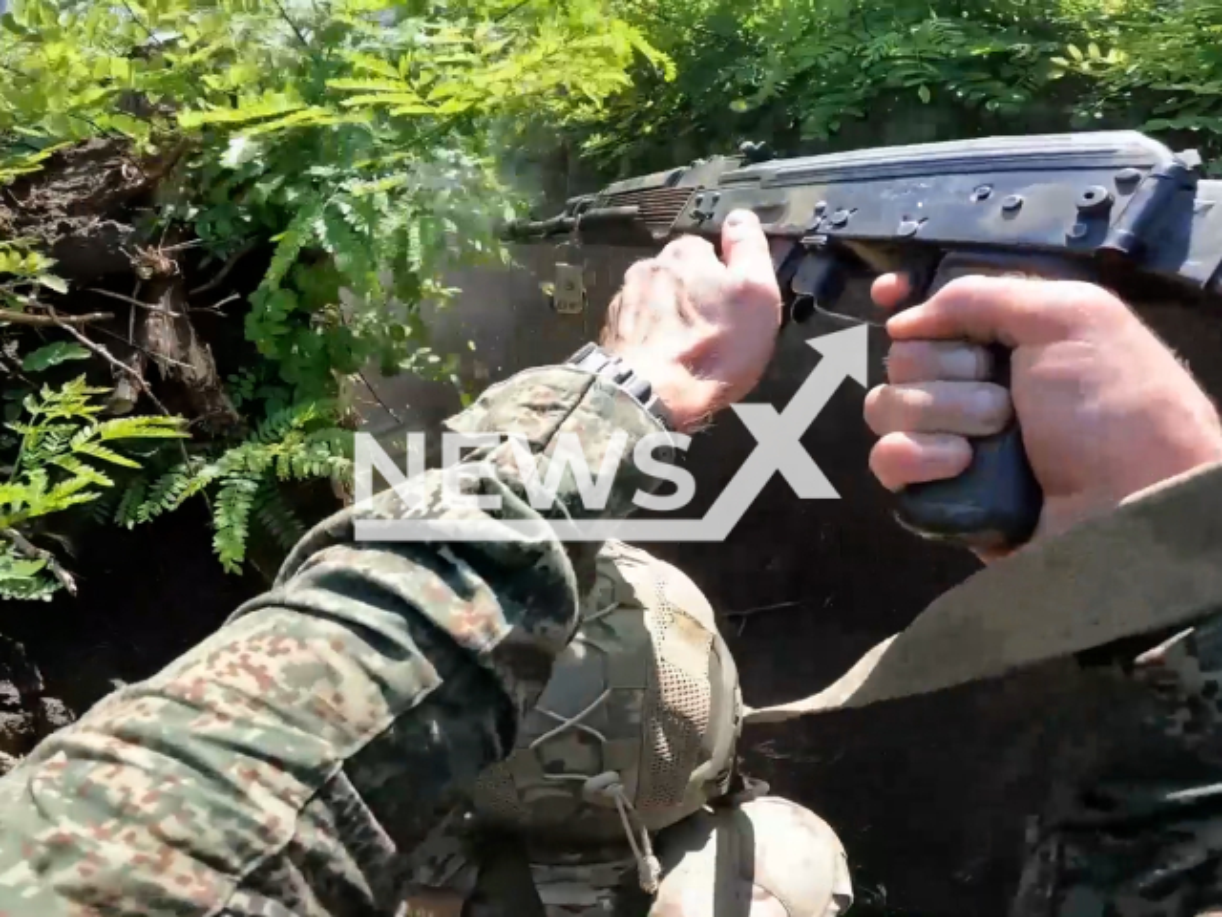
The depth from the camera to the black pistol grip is 22.6 inches.
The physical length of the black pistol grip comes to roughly 4.1 inches.
